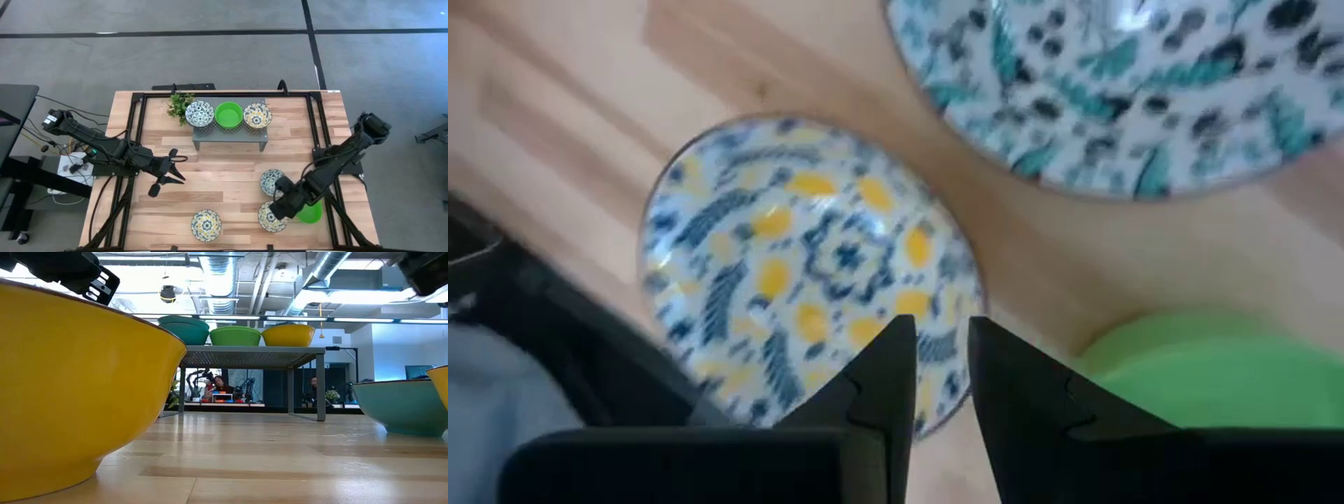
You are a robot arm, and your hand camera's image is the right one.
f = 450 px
1. Would you say the end effector should go up or down, in its camera view, to point directly at the green bowl seen at (1189, 381)?
down
2. Would you say the end effector should go up or down, in its camera view, to point directly at the teal-patterned bowl seen at (1120, 84)?
up
3. need to line the fingers up with the green bowl seen at (1189, 381), which way, left or right?
right
4. The teal-patterned bowl seen at (1120, 84), left of the hand or right of it?
right
5. How far must I push the gripper forward so the fingertips line up with the green bowl seen at (1189, 381)? Report lengths in cm.
2.3 centimeters
6. Tell the distance of the fingers tips to the yellow-patterned bowl seen at (815, 273). Report lengths in cm.
9.8 centimeters
7. In this picture, how far from the camera is the teal-patterned bowl seen at (1120, 84)? Report lengths in cm.
13.7 centimeters
